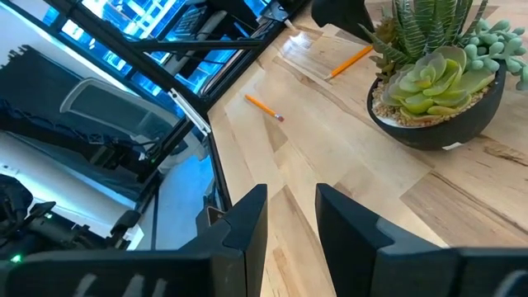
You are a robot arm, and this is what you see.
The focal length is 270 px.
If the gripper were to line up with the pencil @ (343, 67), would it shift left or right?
Right
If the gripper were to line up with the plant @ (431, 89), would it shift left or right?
Right
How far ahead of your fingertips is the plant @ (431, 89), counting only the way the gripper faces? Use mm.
100 millimetres
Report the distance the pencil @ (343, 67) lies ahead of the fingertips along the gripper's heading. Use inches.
13.2 inches
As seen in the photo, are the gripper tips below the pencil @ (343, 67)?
Yes
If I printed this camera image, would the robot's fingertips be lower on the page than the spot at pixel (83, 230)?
No
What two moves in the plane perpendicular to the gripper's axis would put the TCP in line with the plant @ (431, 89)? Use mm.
Right by 108 millimetres, then up by 29 millimetres
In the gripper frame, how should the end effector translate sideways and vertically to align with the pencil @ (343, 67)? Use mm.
Right by 104 millimetres, then up by 29 millimetres
